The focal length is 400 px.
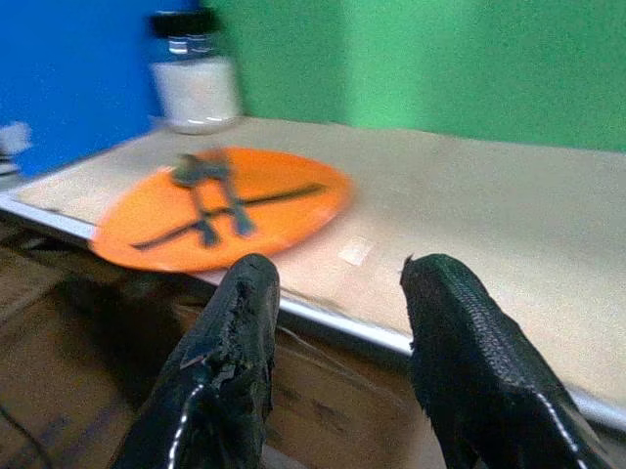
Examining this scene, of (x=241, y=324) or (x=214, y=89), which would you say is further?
(x=214, y=89)

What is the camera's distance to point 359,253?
31.4cm

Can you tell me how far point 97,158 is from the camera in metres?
0.574

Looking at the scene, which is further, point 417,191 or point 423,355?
point 417,191

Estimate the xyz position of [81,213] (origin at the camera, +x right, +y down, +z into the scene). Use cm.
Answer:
(-25.1, -1.8, 42.7)

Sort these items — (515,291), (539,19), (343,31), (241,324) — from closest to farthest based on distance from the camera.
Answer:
1. (241,324)
2. (515,291)
3. (539,19)
4. (343,31)

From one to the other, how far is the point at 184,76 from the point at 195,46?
0.045 m

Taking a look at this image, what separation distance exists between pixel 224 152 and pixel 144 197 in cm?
11.9

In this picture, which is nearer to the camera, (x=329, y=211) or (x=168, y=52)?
(x=329, y=211)

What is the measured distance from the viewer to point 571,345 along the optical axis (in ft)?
0.739

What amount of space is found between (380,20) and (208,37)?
24.9 cm

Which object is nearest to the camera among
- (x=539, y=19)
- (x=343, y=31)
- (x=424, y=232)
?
(x=424, y=232)

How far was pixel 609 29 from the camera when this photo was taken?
1.262ft

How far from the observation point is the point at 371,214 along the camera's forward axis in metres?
0.361

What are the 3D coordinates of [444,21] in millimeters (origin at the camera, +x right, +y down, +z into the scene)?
(150, -240, 452)

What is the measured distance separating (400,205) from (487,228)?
7.9cm

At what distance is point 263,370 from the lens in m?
0.069

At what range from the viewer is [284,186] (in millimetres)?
414

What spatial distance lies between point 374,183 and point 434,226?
3.82 inches

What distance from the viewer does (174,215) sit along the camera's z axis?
0.387m

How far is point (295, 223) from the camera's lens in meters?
0.347

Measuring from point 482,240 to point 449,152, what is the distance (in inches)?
7.20

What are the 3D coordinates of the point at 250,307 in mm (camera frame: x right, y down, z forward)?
(-12, 15, 75)
